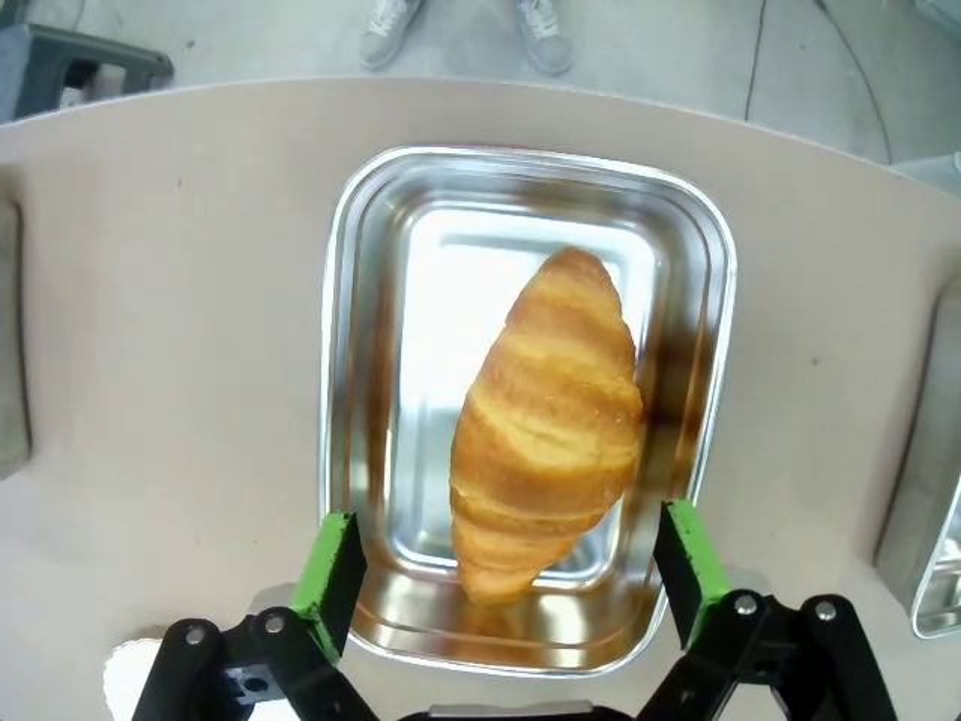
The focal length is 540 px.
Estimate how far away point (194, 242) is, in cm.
21.5
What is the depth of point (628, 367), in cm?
18.4
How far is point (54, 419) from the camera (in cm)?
24.1
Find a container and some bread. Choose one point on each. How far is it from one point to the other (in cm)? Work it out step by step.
Container: at (343, 374), depth ≈ 17.4 cm
Bread: at (547, 422), depth ≈ 17.5 cm
Difference in the image plane ≈ 6.8 cm
Depth difference = 17.5 - 17.4 = 0.1 cm
Distance = √(difference in the image plane² + depth difference²) = √(6.8² + 0.1²) = 6.8 cm
